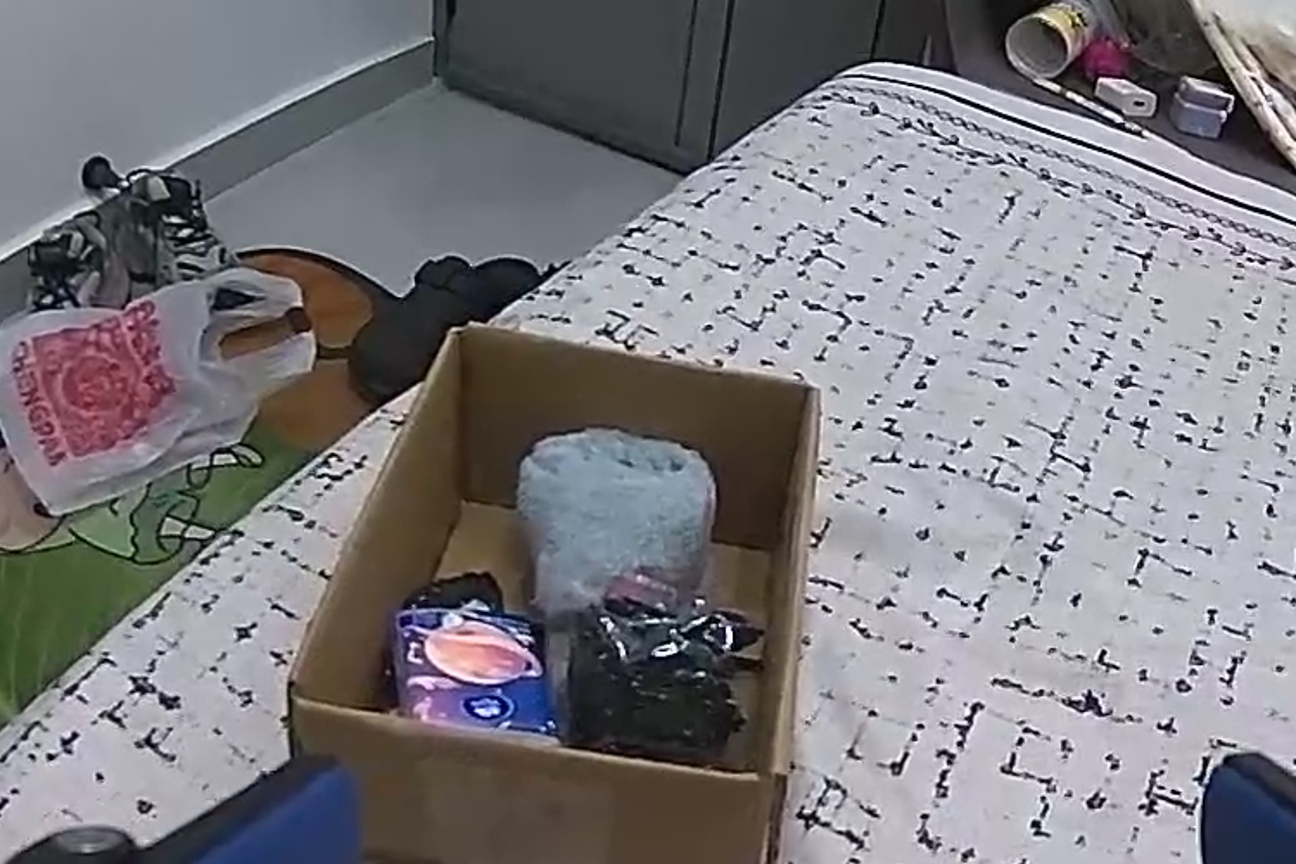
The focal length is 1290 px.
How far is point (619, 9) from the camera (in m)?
1.729
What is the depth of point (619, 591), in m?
0.466
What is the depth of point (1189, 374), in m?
0.733
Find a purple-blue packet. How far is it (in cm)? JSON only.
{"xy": [476, 667], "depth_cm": 44.1}
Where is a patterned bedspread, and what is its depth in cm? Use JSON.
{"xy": [1149, 482], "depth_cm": 64.7}
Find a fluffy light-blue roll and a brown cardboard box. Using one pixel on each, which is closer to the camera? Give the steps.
Fluffy light-blue roll: at (617, 517), depth ≈ 47.6 cm
Brown cardboard box: at (527, 794), depth ≈ 38.2 cm
Depths: 38.2 < 47.6
Closer to the camera: brown cardboard box
